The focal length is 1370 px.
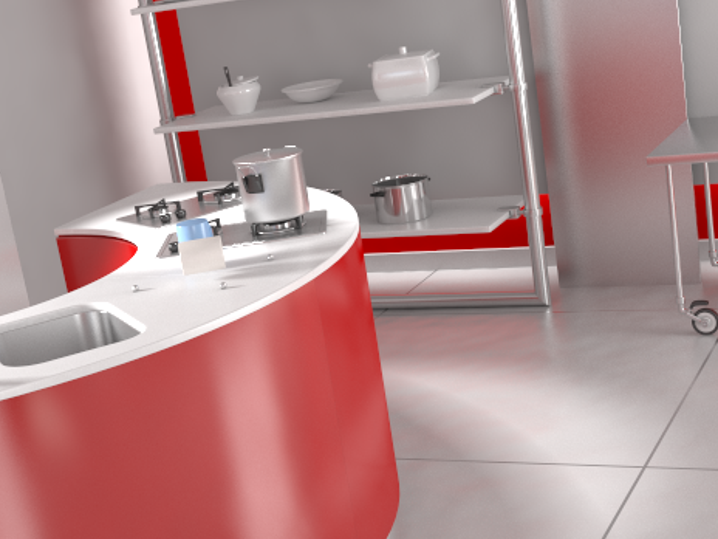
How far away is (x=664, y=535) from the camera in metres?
3.57

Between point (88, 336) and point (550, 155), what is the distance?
2.98 meters

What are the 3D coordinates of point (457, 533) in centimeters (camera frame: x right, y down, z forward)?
(27, 72, 375)

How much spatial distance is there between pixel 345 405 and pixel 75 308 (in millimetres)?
693

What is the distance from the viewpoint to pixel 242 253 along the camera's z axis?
3501 millimetres

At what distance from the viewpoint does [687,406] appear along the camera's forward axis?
440 cm

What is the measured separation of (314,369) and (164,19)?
396 centimetres

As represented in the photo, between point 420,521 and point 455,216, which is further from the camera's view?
point 455,216

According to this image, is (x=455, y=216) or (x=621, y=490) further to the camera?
(x=455, y=216)

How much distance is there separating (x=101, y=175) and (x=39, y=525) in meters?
3.91

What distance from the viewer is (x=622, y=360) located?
4.92m

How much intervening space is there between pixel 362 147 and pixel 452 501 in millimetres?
2562

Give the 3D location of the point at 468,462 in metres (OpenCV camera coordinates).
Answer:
(0.34, 0.59, 4.23)

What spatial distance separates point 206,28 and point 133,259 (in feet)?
9.65

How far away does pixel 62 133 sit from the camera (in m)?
6.22

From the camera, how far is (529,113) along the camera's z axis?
585cm

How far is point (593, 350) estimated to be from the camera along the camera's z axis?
5067 millimetres

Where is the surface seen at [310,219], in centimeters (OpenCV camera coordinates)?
(-13, -14, 376)

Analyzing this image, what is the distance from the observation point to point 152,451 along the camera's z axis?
9.30ft

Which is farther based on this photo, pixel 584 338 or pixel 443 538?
pixel 584 338

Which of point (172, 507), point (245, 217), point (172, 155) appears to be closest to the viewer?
point (172, 507)

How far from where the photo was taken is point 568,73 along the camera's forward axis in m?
5.65

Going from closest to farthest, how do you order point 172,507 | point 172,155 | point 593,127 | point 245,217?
point 172,507 < point 245,217 < point 593,127 < point 172,155
